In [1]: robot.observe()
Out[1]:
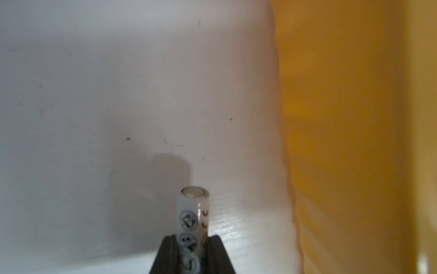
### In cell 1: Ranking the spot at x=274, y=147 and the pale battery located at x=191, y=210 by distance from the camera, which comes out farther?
Probably the spot at x=274, y=147.

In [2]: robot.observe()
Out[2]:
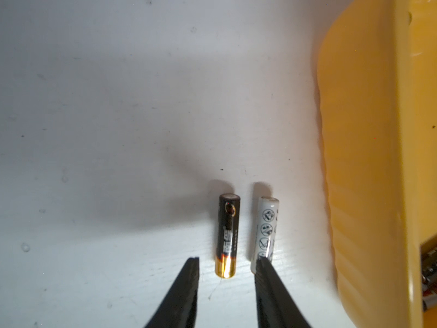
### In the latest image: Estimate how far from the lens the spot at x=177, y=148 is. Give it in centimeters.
Somewhere near 12.0 centimetres.

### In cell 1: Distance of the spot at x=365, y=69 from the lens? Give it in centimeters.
4.8 centimetres, roughly.

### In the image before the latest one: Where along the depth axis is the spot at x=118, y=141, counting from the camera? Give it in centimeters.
Estimated at 8.8 centimetres.

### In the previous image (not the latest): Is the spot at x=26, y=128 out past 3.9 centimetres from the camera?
Yes

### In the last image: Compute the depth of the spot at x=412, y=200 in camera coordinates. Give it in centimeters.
Looks like 6.6 centimetres.

